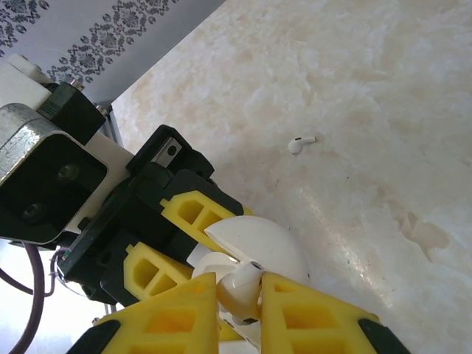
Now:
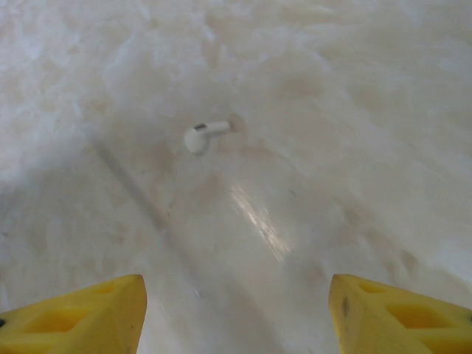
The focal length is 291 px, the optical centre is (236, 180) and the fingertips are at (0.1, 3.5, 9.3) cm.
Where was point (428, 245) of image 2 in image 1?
[426, 210]
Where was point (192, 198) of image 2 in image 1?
[290, 178]
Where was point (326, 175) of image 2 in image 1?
[369, 169]
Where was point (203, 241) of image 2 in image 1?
[294, 201]
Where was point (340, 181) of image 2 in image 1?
[377, 172]
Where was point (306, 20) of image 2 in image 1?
[368, 78]
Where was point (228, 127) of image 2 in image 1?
[314, 140]
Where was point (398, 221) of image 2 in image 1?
[409, 196]
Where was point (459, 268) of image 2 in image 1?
[442, 224]
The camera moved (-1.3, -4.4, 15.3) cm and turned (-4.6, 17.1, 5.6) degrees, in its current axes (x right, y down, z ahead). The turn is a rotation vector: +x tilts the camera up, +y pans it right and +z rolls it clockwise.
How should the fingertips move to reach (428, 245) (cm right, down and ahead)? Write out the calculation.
In image 1: (426, 210)
Lens distortion: small
Corrected for the turn = (426, 210) rotated by (4.6, -17.1, -5.6) degrees = (320, 172)
Parallax in x = 320 - 428 = -108 px
Pixels from centre = 320 - 236 = 84 px
Depth = (focal length * move right - pixels from centre * move ahead) / parallax = (291 * (-1.3) - 84 * 15.3) / (-108) = (-378.3 - 1285.2) / (-108) = -1663.5 / (-108) = 15.4 cm
Right of the camera ≈ 10.3 cm
Down from the camera ≈ 3.5 cm
From the fingertips = (right, down, depth) - fingertips = (10.3, 3.5, 15.4) - (0.1, 3.5, 9.3) = (10.2, 0.0, 6.1) cm
Would the fingertips close on that exact spot? no
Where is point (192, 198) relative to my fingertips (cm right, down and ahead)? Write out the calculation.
In image 1: (290, 178)
Lens distortion: small
Corrected for the turn = (290, 178) rotated by (4.6, -17.1, -5.6) degrees = (201, 154)
Parallax in y = 154 - 198 = -44 px
Pixels from centre = 154 - 180 = -26 px
Depth = (focal length * move down - pixels from centre * move ahead) / parallax = (291 * (-4.4) - (-26) * 15.3) / (-44) = (-1280.4 - (-397.8)) / (-44) = -882.6 / (-44) = 20.1 cm
Right of the camera = (x - centre x) * depth / focal length = (192 - 236) * 20.1 / 291 = -3.0 cm
Down from the camera = (y - centre y) * depth / focal length = (198 - 180) * 20.1 / 291 = 1.2 cm
From the fingertips = (right, down, depth) - fingertips = (-3.0, 1.2, 20.1) - (0.1, 3.5, 9.3) = (-3.1, -2.3, 10.8) cm
Would the fingertips close on that exact spot? no
